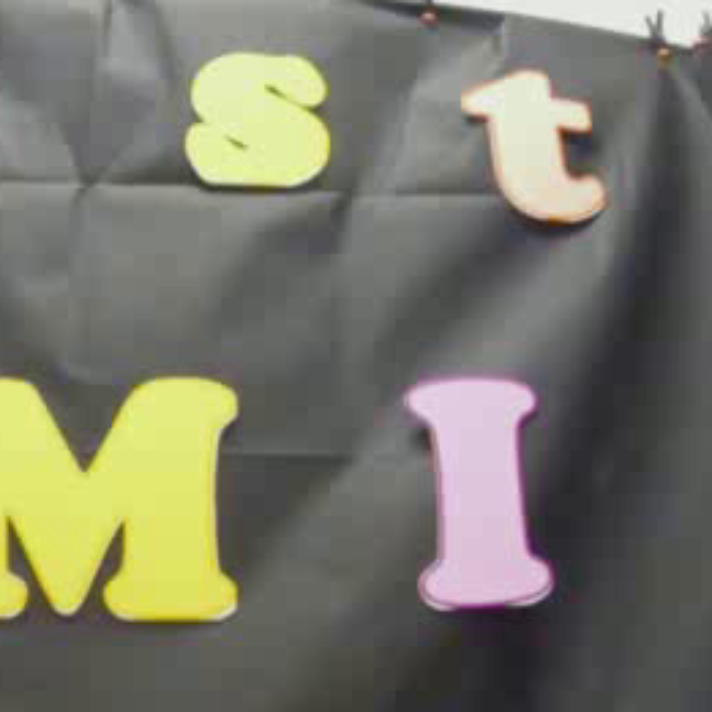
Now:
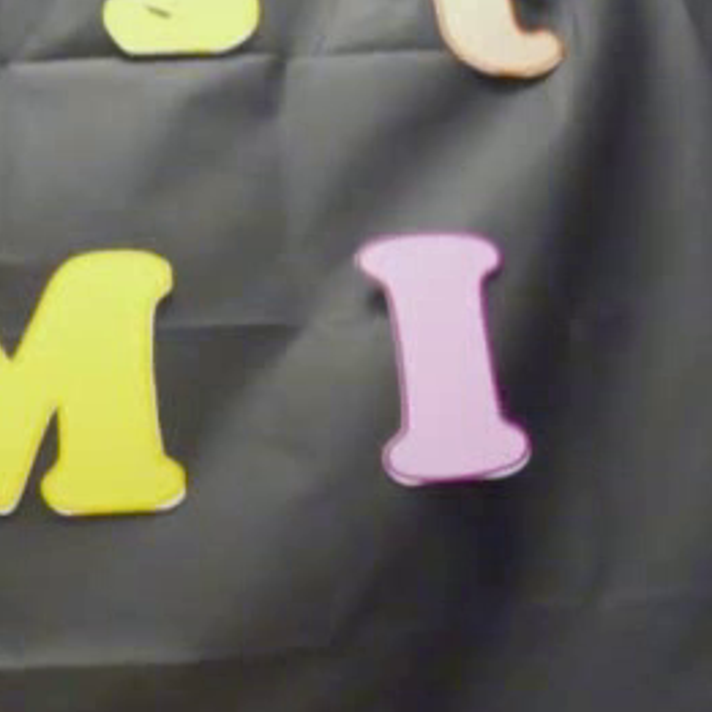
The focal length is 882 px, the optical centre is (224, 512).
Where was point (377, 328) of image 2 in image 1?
[421, 464]
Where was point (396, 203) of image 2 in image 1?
[445, 343]
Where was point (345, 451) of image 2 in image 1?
[384, 576]
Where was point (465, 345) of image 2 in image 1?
[499, 483]
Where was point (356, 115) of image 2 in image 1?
[412, 257]
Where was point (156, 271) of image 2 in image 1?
[223, 399]
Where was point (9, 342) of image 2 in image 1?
[83, 456]
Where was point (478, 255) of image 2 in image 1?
[517, 399]
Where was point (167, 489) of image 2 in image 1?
[220, 602]
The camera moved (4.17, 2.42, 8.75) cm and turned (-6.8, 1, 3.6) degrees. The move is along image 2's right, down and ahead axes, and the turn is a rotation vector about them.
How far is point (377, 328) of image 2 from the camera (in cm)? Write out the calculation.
In image 1: (421, 464)
Lens distortion: too large to triangulate
Depth ≈ 92.7 cm
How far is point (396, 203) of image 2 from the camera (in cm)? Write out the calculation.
In image 1: (445, 343)
Lens distortion: too large to triangulate
Depth ≈ 93.0 cm
